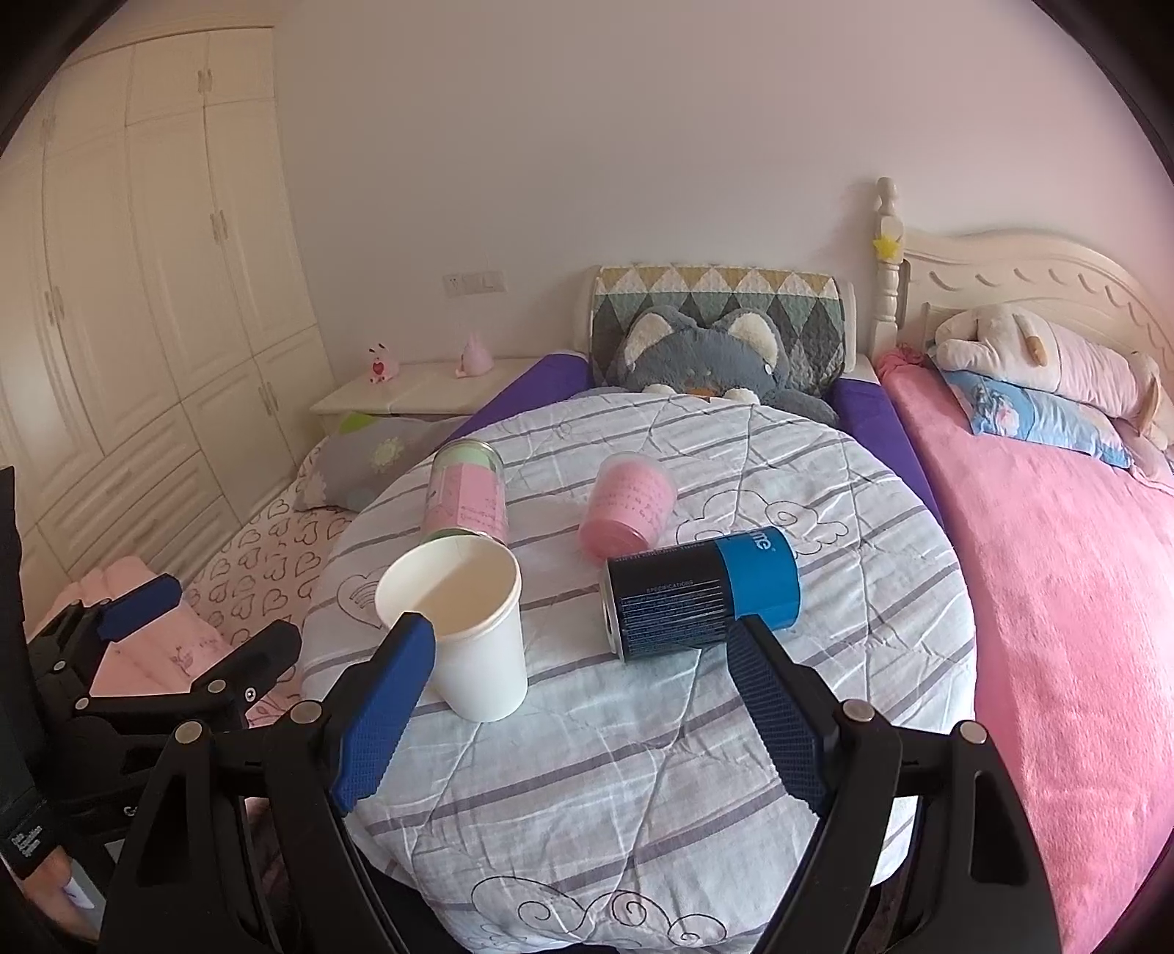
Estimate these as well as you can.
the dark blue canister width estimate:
0.058 m
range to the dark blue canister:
0.235 m
